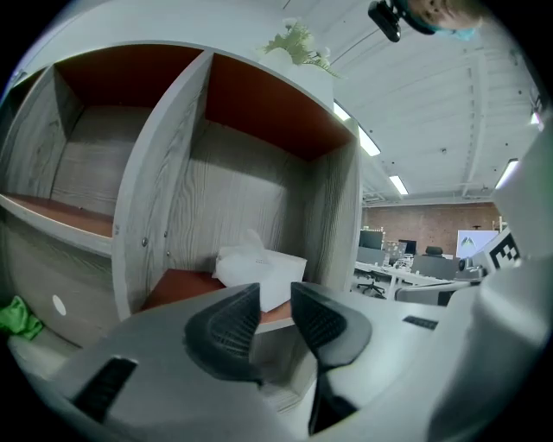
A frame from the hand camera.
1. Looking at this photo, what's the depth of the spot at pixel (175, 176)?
I'd estimate 13.9cm.
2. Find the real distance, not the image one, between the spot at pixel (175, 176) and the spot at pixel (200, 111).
10.5cm or so.
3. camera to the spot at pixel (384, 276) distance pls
Maybe 260.1cm.
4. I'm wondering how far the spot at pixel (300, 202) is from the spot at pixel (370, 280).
Around 377.6cm.
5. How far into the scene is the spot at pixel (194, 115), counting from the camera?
12.6cm from the camera.
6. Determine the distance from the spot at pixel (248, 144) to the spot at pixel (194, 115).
Estimated: 10.9cm.
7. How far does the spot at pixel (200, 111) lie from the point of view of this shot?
The depth is 14.1cm.
